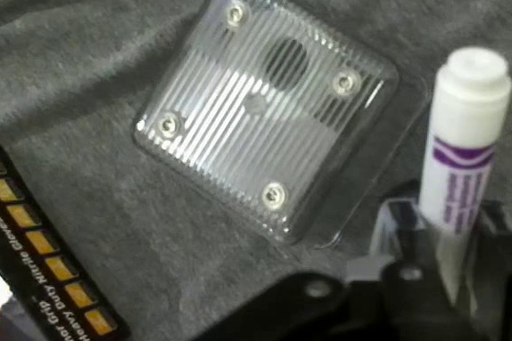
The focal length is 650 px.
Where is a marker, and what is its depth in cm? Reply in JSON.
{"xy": [473, 79], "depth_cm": 12.6}
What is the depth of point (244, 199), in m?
0.257
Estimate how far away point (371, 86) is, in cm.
24.8
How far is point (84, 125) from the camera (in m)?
0.353
